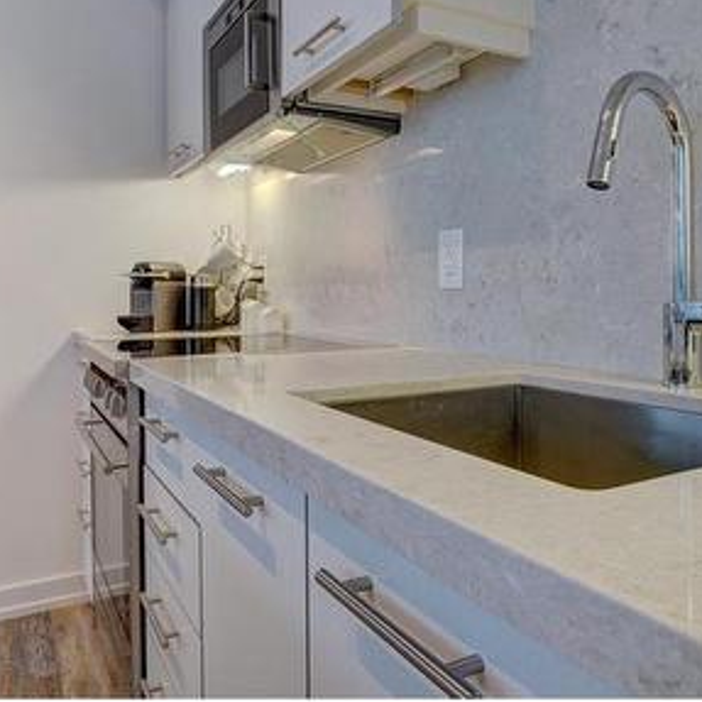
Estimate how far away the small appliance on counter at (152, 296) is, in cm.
207.6
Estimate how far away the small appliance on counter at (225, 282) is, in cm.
235.7
